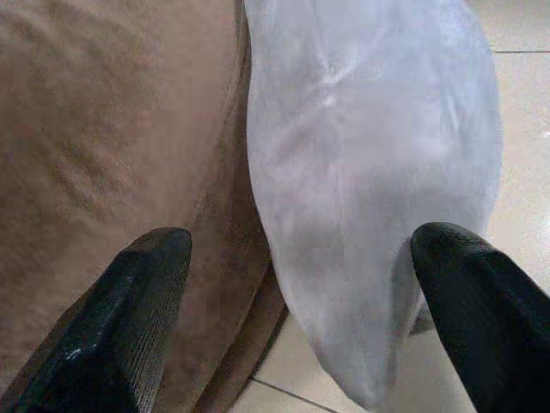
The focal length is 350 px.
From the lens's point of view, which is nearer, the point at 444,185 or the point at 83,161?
the point at 444,185

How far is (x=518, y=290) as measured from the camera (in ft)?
0.22

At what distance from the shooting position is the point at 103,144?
0.18 meters

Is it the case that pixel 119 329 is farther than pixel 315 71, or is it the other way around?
pixel 315 71

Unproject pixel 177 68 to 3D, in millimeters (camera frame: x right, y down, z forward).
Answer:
(-55, -76, 193)

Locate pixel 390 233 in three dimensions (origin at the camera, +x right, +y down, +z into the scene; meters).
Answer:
(0.033, 0.008, 0.103)

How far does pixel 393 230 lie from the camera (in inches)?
4.07

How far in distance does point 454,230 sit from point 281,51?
0.11 meters

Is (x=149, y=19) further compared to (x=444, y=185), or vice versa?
(x=149, y=19)

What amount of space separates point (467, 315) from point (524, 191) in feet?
1.56

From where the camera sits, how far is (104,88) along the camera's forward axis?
0.610 ft

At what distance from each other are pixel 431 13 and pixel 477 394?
118mm

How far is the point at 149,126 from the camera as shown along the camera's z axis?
0.19 m

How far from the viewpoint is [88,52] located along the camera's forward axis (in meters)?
0.19

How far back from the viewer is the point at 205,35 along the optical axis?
0.670ft

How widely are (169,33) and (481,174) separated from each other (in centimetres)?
17.5

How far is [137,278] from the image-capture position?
0.227 ft

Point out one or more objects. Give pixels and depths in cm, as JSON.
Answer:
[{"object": "pillow", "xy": [370, 172], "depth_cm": 10.6}]
